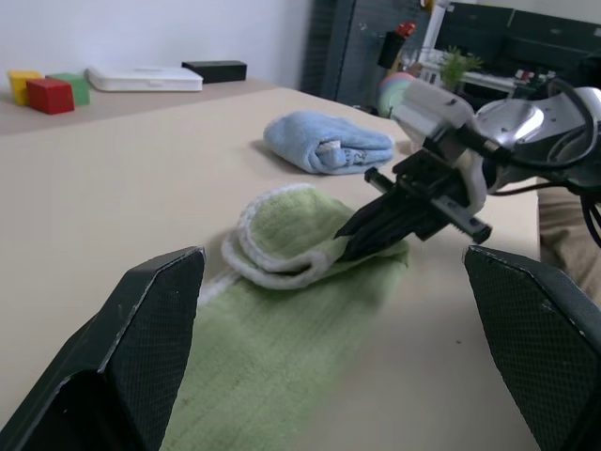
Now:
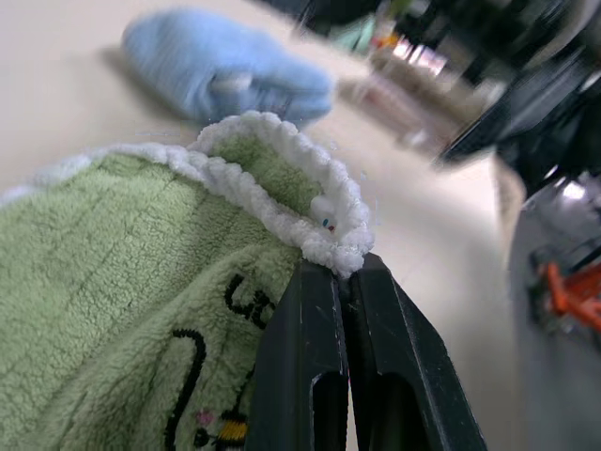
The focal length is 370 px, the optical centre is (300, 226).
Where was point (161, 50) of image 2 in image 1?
[287, 136]
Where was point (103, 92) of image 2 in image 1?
[257, 163]
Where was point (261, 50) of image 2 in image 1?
[344, 127]
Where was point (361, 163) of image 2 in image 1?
hidden
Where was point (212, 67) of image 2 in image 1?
[317, 140]
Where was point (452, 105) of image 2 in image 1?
hidden
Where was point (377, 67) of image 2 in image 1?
hidden
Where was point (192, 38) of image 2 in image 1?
[305, 126]
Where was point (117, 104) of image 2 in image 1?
[266, 168]
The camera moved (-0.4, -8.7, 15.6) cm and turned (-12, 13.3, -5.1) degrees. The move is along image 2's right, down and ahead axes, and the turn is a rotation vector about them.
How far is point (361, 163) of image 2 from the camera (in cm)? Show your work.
In image 1: hidden, so can't triangulate
Estimated depth ≈ 34.5 cm
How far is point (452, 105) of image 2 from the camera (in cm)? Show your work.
In image 1: hidden, so can't triangulate
Estimated depth ≈ 42.1 cm
